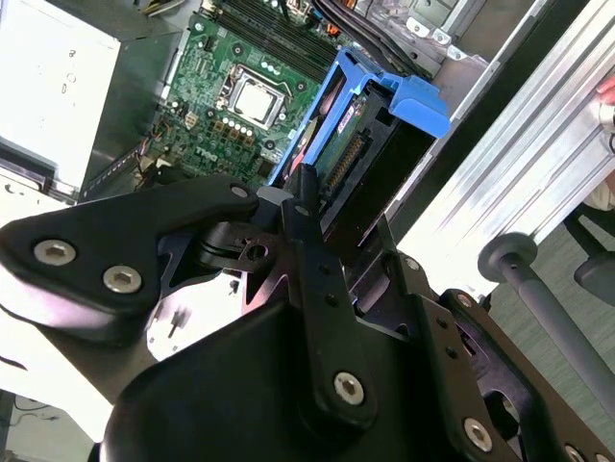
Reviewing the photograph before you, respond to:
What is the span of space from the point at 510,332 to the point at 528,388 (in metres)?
1.964

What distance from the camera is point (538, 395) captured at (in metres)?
0.091

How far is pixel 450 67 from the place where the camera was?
381 mm

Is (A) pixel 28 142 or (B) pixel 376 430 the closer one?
(B) pixel 376 430

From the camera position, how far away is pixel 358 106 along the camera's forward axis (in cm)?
13.7

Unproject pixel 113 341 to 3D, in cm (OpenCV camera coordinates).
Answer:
(-3.4, 2.0, 6.6)

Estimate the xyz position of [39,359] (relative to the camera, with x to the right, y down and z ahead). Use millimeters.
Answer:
(-47, 23, 66)

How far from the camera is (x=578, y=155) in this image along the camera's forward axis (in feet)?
1.519

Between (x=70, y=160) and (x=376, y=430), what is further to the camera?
(x=70, y=160)

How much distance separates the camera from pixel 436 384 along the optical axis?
3.02 inches

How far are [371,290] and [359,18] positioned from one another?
0.272 meters

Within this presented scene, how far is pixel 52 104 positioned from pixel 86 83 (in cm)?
3.4

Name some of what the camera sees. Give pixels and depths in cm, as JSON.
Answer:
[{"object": "disk", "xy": [370, 126], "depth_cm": 13.0}]

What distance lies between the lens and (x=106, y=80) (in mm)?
275

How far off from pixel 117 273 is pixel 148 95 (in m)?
0.363

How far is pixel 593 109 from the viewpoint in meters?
0.436

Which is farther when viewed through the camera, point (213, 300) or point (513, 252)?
point (213, 300)

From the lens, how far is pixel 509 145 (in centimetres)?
45.8
